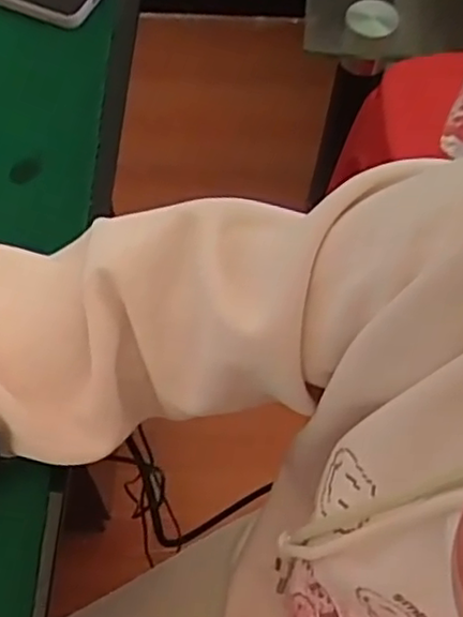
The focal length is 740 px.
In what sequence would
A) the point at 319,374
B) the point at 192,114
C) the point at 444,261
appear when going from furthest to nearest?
the point at 192,114
the point at 319,374
the point at 444,261

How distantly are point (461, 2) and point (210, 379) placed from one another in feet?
3.251

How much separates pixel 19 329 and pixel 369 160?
784 millimetres

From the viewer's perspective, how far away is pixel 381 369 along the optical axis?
326 millimetres

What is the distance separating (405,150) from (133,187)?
26.22 inches

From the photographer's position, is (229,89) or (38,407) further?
(229,89)

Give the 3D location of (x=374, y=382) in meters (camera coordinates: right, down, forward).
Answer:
(0.064, 0.034, 0.332)

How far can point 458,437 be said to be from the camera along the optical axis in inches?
11.55

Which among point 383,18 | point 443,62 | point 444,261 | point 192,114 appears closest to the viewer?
point 444,261

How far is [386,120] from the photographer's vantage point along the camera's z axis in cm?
106.7

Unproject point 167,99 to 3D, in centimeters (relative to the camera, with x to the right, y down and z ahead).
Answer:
(-13.1, -42.4, 153.5)

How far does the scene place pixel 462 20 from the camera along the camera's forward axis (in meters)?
1.188

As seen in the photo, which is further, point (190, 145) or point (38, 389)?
point (190, 145)

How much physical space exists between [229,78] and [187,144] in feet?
0.515

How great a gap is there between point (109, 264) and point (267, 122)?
1270 mm

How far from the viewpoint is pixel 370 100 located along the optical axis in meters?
1.065

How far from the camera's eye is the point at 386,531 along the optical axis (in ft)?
0.967

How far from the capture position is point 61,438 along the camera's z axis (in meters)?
0.403

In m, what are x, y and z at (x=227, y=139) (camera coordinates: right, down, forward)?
(-0.009, -0.356, 1.601)

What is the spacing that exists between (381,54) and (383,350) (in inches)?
36.56

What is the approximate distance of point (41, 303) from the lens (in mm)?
412

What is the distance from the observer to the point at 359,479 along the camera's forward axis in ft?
1.114

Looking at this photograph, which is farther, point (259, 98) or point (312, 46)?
point (259, 98)
